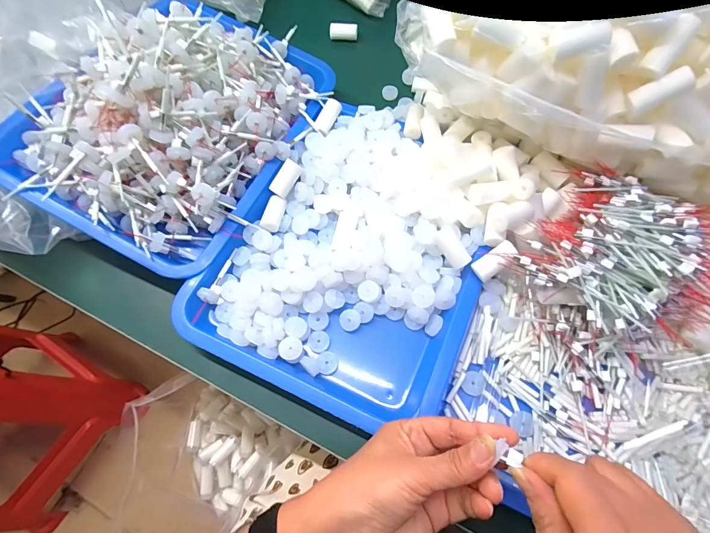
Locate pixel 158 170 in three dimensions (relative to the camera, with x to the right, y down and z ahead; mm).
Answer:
(-180, -88, 334)

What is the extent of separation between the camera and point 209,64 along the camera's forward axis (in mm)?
398

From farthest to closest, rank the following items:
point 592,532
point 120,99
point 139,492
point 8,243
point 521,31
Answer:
point 139,492, point 8,243, point 120,99, point 521,31, point 592,532

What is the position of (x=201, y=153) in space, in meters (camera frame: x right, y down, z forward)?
(-0.152, -0.112, 0.361)

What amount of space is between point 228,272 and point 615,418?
38.0cm

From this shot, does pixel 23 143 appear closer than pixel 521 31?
No

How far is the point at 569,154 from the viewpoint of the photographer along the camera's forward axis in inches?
14.06

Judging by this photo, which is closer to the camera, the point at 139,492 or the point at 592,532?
the point at 592,532

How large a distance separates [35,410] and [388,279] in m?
0.867

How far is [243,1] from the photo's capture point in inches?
22.21

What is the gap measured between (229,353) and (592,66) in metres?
0.387

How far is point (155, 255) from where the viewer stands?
0.360 m

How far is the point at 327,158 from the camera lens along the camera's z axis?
412mm

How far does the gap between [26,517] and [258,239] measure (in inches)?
38.37

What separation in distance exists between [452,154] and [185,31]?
0.997 ft

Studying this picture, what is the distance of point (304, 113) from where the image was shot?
43.1 centimetres

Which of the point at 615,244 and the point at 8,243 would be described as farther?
the point at 8,243

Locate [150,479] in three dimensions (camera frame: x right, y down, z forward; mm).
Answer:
(-282, 295, 504)

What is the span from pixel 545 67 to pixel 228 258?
33.2 centimetres

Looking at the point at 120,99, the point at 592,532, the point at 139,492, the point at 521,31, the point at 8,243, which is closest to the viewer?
the point at 592,532

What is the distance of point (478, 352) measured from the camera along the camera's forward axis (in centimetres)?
34.3

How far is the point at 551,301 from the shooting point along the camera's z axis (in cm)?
32.2

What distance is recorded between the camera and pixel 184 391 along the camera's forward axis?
22.72 inches
